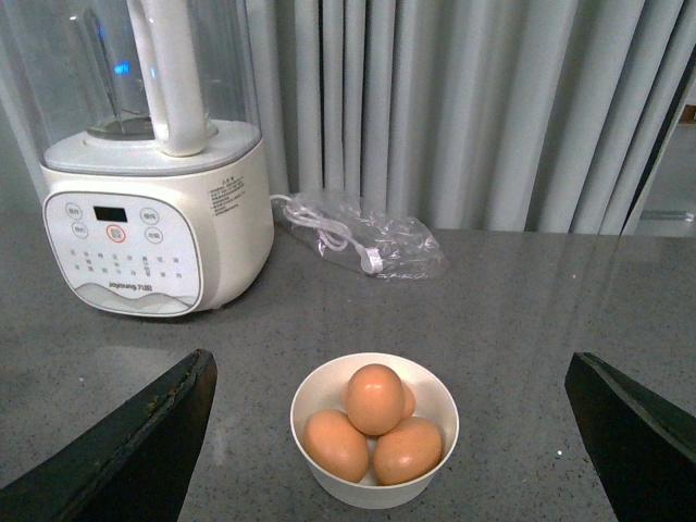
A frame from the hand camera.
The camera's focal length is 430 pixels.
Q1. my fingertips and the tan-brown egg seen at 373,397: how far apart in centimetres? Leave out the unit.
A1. 19.2

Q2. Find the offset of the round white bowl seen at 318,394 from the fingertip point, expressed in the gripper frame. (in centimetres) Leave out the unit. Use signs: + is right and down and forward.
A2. [-3.2, +18.5, +16.7]

